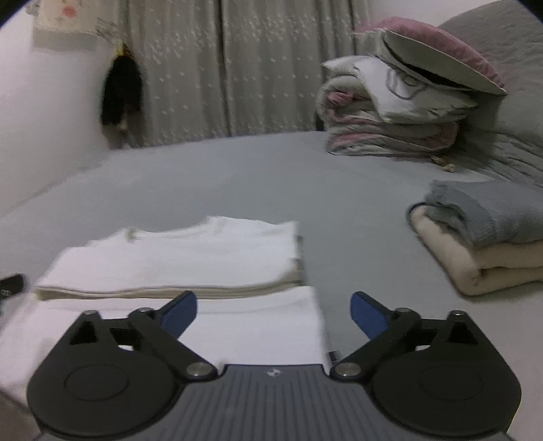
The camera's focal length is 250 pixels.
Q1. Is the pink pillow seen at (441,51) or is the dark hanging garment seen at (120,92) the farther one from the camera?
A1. My answer is the dark hanging garment.

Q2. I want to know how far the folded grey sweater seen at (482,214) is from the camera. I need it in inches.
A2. About 6.8 in from the camera.

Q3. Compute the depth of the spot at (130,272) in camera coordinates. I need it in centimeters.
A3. I'd estimate 27.0 cm.

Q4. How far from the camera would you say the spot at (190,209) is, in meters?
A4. It's roughly 0.456 m from the lens.

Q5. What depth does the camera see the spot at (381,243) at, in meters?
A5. I'd say 0.307 m.

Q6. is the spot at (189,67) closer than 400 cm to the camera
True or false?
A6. true

